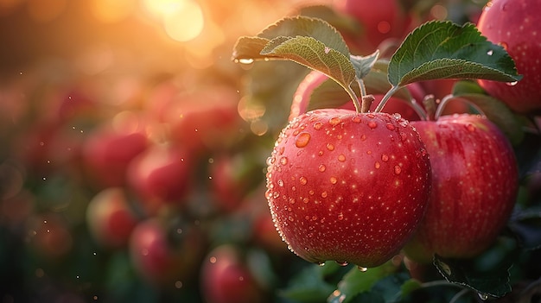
How wide is the red apple seen at 347,185 from the gripper's point of view in millimetres? No need to be exact.
77 millimetres
Give me the depth of the red apple seen at 347,185. Answer in millimetres. No need to be exact.
477 millimetres
